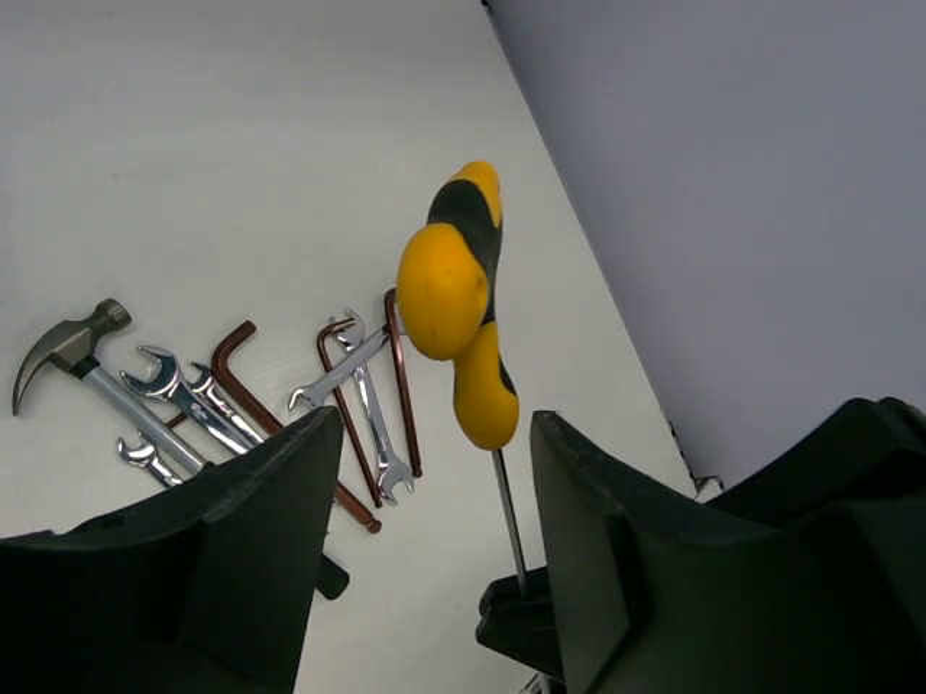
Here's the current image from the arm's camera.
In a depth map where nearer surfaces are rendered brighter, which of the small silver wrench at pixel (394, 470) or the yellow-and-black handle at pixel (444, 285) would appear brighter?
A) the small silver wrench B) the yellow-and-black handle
B
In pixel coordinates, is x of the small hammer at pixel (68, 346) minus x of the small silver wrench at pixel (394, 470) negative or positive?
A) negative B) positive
A
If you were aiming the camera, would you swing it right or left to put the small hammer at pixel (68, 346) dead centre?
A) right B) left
B
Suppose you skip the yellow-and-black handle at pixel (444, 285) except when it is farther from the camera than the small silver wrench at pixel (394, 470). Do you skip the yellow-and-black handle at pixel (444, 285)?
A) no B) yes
B
